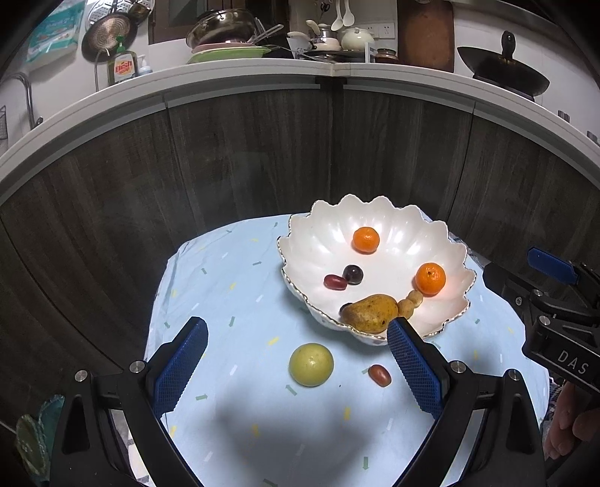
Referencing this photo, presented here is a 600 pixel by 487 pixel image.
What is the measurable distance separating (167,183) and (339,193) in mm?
507

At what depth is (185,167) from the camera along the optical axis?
1.270 feet

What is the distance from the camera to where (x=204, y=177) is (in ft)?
1.402

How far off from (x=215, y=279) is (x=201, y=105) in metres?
0.324

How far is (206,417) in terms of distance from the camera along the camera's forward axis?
18.8cm

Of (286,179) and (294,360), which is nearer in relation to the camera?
(294,360)

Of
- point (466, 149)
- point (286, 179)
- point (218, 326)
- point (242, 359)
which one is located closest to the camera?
point (242, 359)

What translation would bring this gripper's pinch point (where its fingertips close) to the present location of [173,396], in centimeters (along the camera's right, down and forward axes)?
(-4.7, 2.0, -6.4)

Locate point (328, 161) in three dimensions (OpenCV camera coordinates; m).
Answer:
(0.094, -0.283, 0.657)

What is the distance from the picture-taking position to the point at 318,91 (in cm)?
49.7

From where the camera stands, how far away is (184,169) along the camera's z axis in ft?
1.268

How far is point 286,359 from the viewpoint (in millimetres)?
248

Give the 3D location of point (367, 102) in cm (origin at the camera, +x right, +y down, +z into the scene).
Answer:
(17.6, -38.1, 46.9)

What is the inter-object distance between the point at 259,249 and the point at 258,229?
0.059 meters

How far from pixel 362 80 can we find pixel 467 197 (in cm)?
37.8

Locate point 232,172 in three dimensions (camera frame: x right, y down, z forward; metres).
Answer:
(-0.142, -0.179, 0.467)

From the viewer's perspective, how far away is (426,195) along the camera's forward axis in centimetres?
48.3

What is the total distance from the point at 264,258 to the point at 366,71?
0.489 metres

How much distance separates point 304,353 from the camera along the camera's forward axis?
0.215 metres

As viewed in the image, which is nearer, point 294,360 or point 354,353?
point 294,360

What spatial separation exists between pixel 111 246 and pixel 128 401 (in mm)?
433

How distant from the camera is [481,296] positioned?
286mm

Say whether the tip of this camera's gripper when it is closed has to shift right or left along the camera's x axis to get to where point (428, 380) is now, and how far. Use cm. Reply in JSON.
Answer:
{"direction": "right", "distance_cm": 4.8}

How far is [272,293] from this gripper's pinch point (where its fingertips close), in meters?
0.198

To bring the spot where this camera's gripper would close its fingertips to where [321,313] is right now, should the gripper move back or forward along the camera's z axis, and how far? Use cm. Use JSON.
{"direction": "forward", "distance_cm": 8.4}

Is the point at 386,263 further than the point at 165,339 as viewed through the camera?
Yes

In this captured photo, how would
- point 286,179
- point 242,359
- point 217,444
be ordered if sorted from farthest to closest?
point 286,179 > point 242,359 > point 217,444
